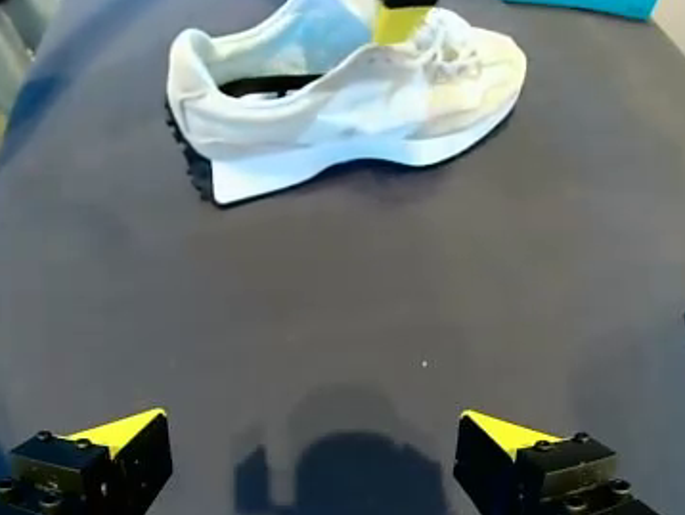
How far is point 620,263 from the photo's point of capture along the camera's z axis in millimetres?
271

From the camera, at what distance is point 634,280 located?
266mm

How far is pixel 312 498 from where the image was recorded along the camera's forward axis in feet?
0.706

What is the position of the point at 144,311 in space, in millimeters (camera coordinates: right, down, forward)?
(-142, 38, 263)

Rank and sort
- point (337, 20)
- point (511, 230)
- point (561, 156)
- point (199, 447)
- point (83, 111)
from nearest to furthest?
point (199, 447) → point (337, 20) → point (511, 230) → point (561, 156) → point (83, 111)

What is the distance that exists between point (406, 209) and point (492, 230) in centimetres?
6.6

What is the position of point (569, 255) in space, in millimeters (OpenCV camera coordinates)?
(174, -3, 275)

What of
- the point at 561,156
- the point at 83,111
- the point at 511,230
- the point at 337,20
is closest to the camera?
the point at 337,20

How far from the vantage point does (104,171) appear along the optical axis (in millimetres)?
313

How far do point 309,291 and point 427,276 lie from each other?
0.081 m

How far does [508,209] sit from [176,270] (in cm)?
25.1

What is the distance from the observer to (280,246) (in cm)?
28.1

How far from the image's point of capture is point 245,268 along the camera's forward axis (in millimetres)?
274

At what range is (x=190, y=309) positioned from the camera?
0.263 m

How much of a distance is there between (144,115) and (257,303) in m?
0.226

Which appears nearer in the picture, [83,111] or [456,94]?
[456,94]

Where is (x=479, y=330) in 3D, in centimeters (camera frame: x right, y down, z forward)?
(9.2, 4.8, 25.5)

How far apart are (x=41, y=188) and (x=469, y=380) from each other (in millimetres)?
410

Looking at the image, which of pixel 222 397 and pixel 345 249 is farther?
pixel 345 249

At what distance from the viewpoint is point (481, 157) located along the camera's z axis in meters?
0.308

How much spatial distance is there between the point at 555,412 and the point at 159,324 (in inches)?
11.05

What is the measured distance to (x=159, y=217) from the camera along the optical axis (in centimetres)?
29.2

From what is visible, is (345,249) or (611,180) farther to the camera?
(611,180)
